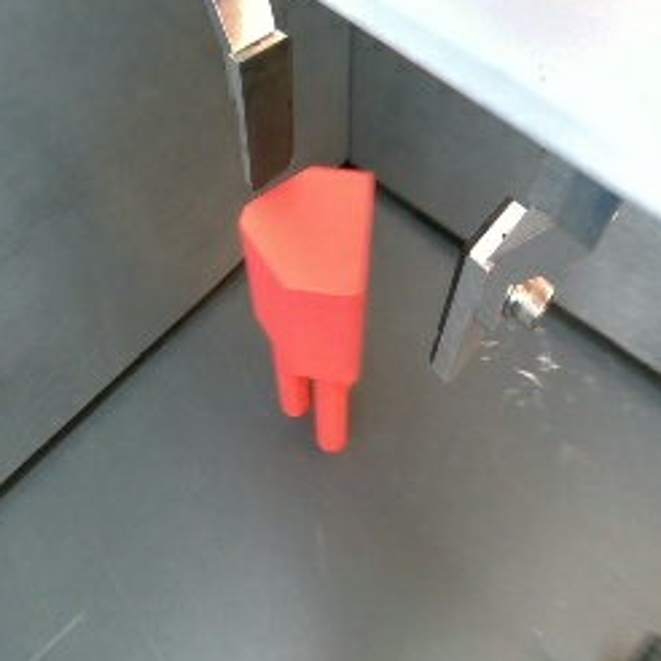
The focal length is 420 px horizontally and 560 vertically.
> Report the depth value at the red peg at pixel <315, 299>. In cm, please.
I'd say 14 centimeters.
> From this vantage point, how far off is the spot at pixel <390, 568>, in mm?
Around 198 millimeters.
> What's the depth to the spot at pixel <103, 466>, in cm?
About 22 centimeters from the camera.
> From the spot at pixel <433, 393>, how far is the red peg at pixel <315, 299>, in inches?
Just about 5 inches.
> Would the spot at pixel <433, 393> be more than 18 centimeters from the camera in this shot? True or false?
true
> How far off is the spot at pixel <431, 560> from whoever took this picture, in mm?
199 millimeters, roughly.
